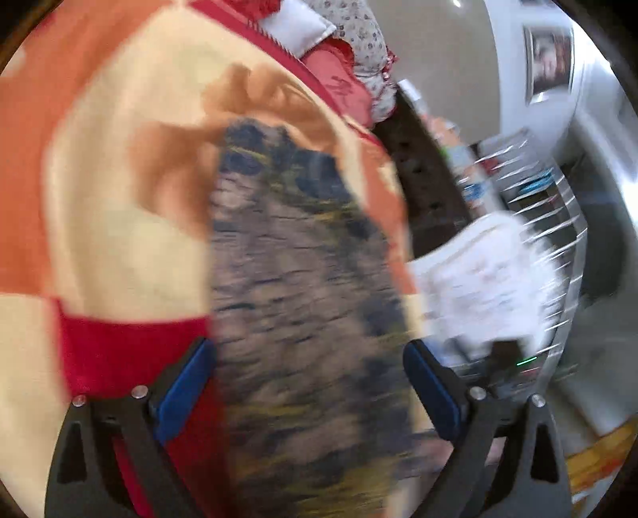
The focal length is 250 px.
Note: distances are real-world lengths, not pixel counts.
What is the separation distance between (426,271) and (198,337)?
74.7 centimetres

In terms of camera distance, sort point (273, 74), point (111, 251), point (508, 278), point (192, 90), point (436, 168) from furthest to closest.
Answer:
point (436, 168) → point (508, 278) → point (273, 74) → point (192, 90) → point (111, 251)

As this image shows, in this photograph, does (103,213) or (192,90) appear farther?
(192,90)

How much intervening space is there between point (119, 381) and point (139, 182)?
0.088m

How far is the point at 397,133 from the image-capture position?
1.085m

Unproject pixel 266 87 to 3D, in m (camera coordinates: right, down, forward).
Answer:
(-0.035, -0.150, 0.156)

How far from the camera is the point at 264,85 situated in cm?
15.4

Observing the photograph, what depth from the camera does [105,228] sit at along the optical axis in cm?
7.5

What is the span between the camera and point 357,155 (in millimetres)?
310

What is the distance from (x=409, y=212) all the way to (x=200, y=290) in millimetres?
1121

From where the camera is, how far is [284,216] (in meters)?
0.155

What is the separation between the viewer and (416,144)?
1.023m

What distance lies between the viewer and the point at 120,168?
8.1 centimetres

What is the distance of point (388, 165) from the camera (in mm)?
554

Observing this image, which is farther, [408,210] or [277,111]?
[408,210]

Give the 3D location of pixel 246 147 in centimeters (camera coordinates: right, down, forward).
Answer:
(-4.1, -8.2, 14.3)

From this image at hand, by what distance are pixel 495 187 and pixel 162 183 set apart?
283.3 centimetres

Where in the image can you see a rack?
(550, 207)
